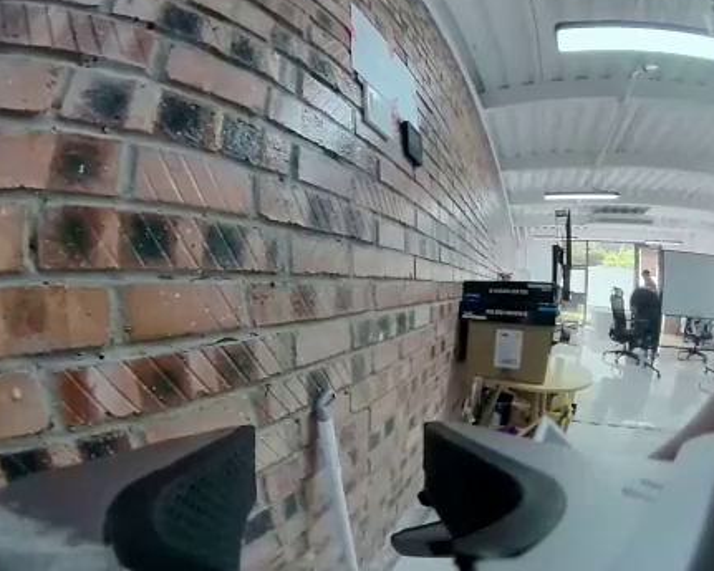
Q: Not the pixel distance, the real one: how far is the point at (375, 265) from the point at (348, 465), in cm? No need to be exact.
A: 37
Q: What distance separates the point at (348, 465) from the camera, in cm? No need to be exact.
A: 40
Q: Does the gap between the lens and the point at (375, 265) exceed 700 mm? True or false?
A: False.
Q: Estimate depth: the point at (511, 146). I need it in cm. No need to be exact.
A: 270
